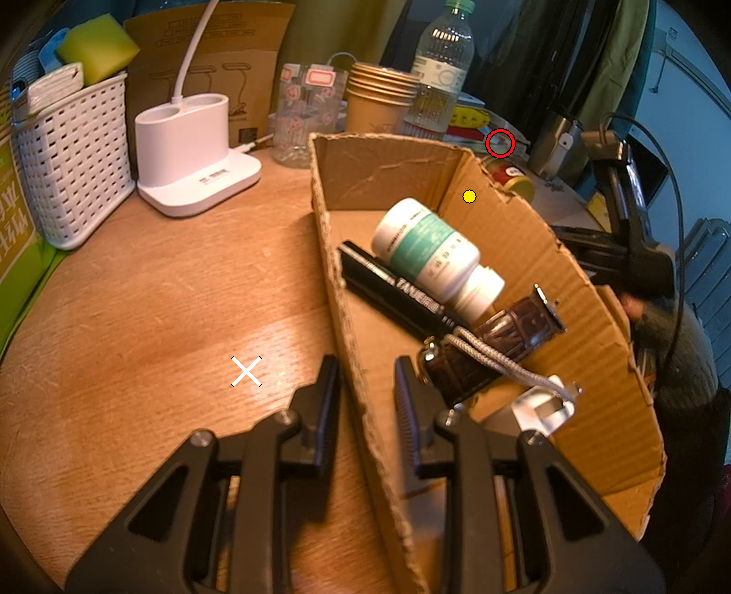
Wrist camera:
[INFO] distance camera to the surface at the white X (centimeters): 12.2
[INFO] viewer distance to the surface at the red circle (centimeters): 50.2
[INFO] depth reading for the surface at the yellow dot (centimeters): 19.3
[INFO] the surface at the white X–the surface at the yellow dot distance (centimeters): 19.0
